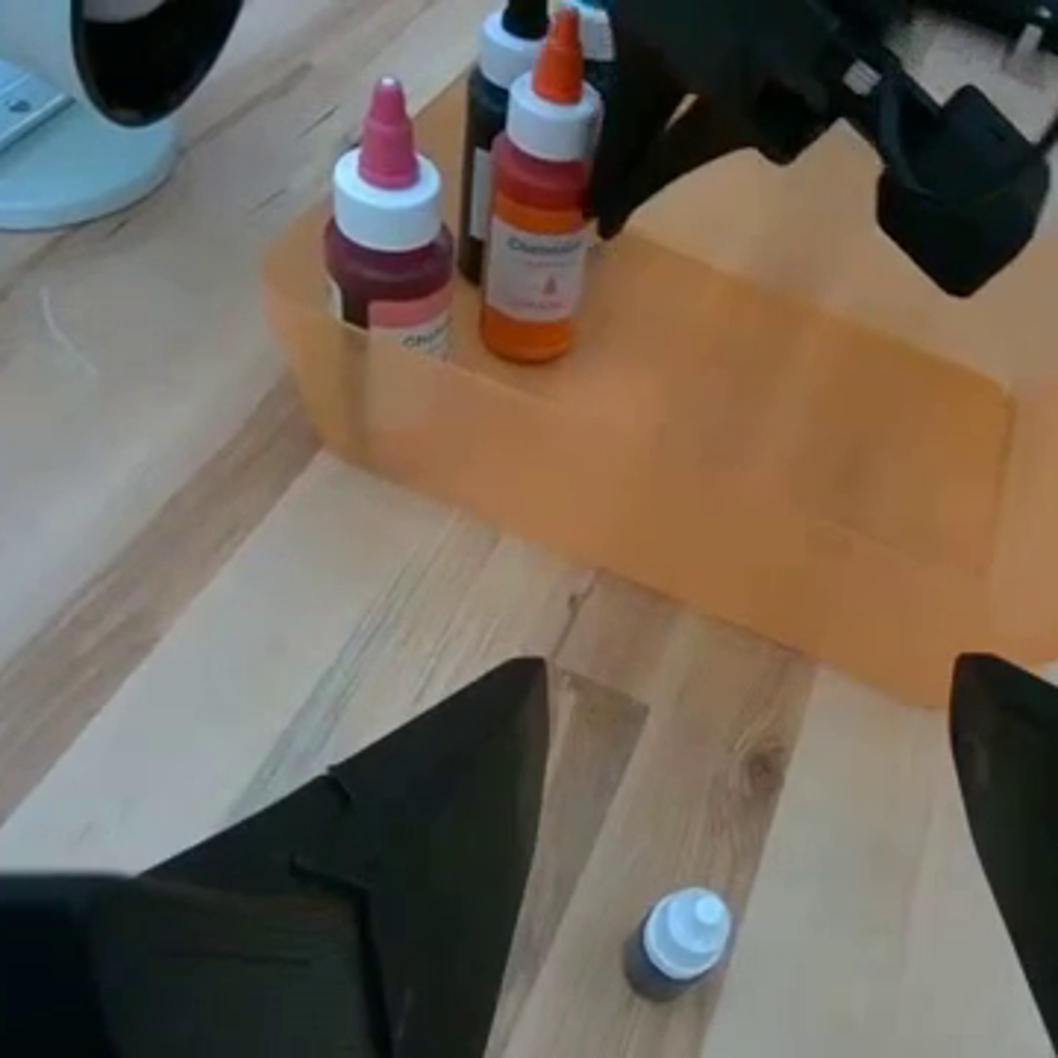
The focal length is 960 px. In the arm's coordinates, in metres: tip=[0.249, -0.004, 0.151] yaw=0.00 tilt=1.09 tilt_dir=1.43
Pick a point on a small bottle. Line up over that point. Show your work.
Small bottle: at (680, 941)
Spot straight below the gripper: (548, 1043)
Error right in the image: about 0.023 m
Error up in the image: about 0.013 m
Image right, in the arm's axes = (cos(yaw), sin(yaw)) = (cos(0.00), sin(0.00)) = (1.000, 0.000)
Image up, in the arm's axes = (-sin(yaw), cos(yaw)) = (0.000, 1.000)
Move = error right * image right + error up * image up = 0.023 * (1.000, 0.000) + 0.013 * (0.000, 1.000) = (0.023, 0.013) m
New position = tip + move = (0.249, -0.004) + (0.023, 0.013) = (0.272, 0.009) m
Distance to move = sqrt(0.023^2 + 0.013^2) = 0.026 m
Lined up before the move (within 0.02 m)? 0.026 >= 0.02, so no
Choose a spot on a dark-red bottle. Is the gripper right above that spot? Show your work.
Dark-red bottle: at (386, 242)
Spot straight below the gripper: (548, 1043)
Error right in the image: about -0.071 m
Error up in the image: about 0.163 m
Image right, in the arm's axes = (cos(yaw), sin(yaw)) = (cos(0.00), sin(0.00)) = (1.000, 0.000)
Image up, in the arm's axes = (-sin(yaw), cos(yaw)) = (0.000, 1.000)
Move = error right * image right + error up * image up = -0.071 * (1.000, 0.000) + 0.163 * (0.000, 1.000) = (-0.071, 0.163) m
New position = tip + move = (0.249, -0.004) + (-0.071, 0.163) = (0.178, 0.159) m
Distance to move = sqrt((-0.071)^2 + 0.163^2) = 0.178 m
Lined up (within 0.02 m)? 0.178 >= 0.02, so no
